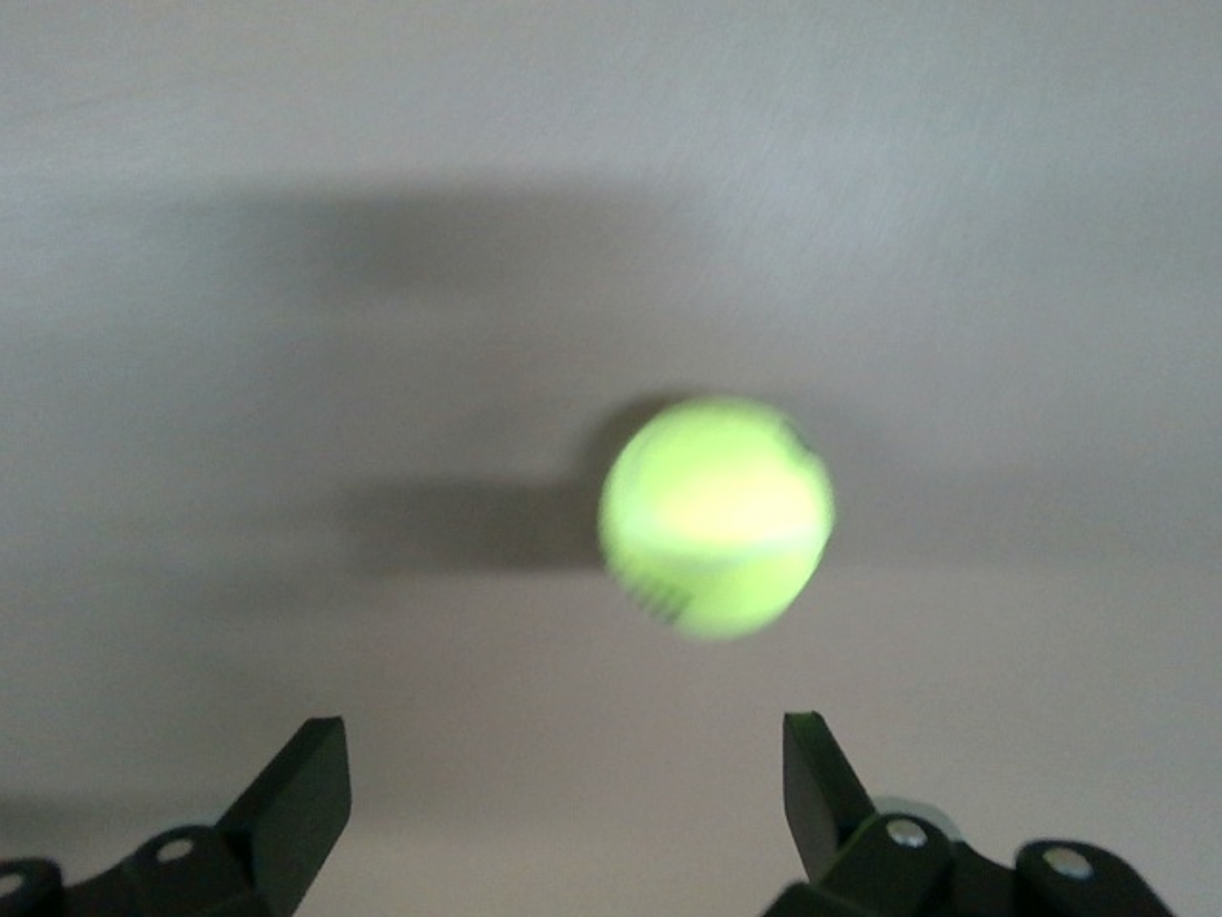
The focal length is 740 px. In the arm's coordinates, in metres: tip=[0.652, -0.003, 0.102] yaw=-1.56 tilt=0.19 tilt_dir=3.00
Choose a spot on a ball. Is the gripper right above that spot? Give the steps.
Ball: pixel (716, 512)
Spot straight below the gripper: (589, 550)
Gap right in the picture ≈ 0.036 m
Gap up in the picture ≈ 0.034 m
Picture right, in the arm's axes = (cos(yaw), sin(yaw)) = (cos(-1.56), sin(-1.56)) = (0.011, -1.000)
Picture up, in the arm's axes = (-sin(yaw), cos(yaw)) = (1.000, 0.011)
Move = gap right × picture right + gap up × picture up = 0.036 × (0.011, -1.000) + 0.034 × (1.000, 0.011) = (0.034, -0.036) m
Target = tip + move = (0.652, -0.003) + (0.034, -0.036) = (0.686, -0.039) m
Distance to move = √(0.034² + (-0.036)²) = 0.050 m
Lined up (within 0.02 m)? 0.050 ≥ 0.02, so no
